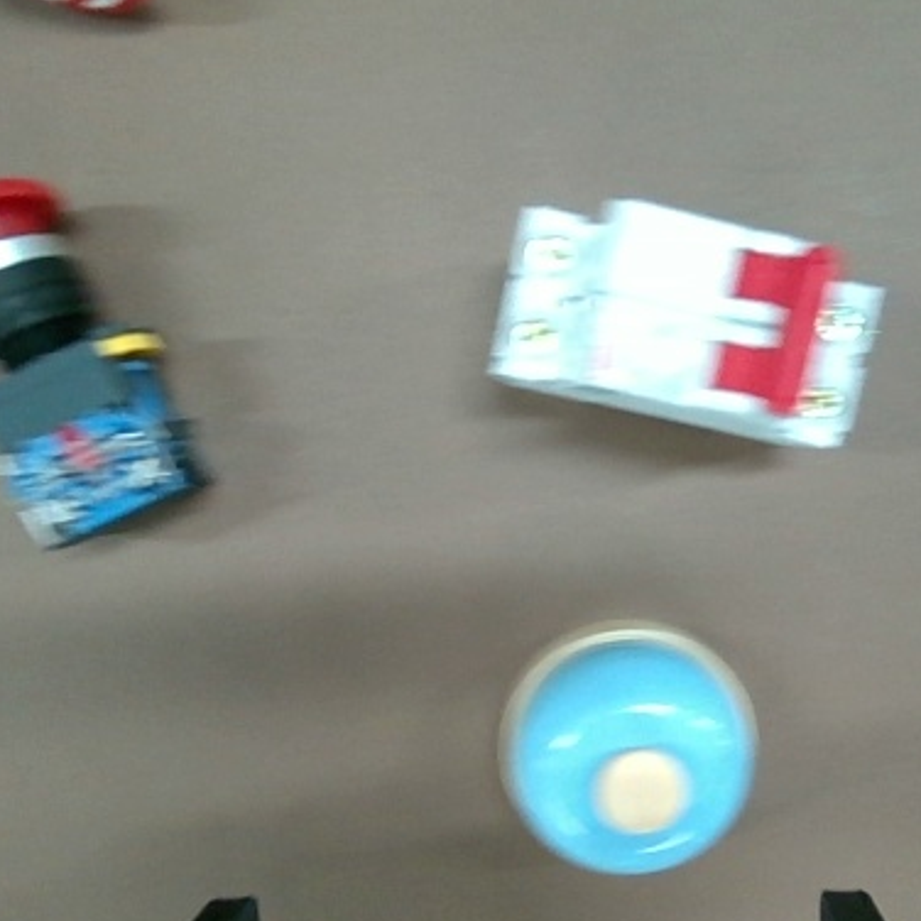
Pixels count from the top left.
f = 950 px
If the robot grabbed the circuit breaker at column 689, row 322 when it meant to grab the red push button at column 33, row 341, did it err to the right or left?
right
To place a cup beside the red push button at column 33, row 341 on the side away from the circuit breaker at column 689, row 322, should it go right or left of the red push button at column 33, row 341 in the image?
left
